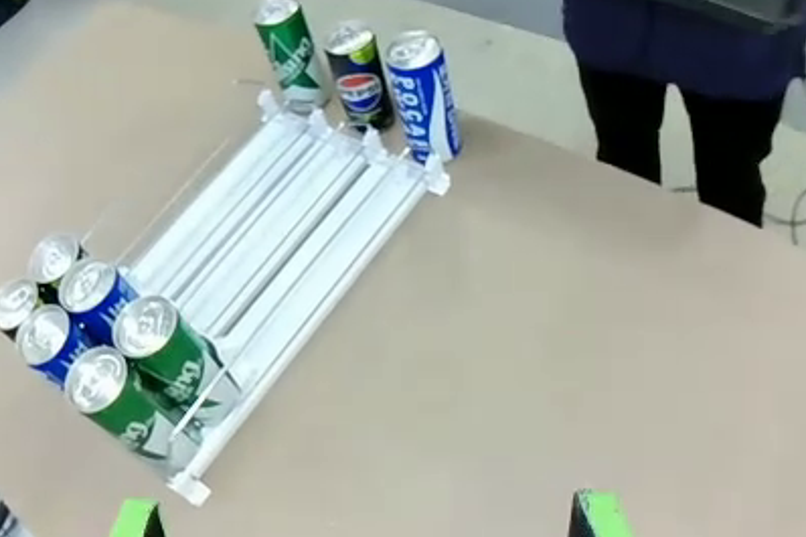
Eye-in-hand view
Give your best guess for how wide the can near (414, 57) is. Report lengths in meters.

0.050

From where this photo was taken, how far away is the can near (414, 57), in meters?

0.622

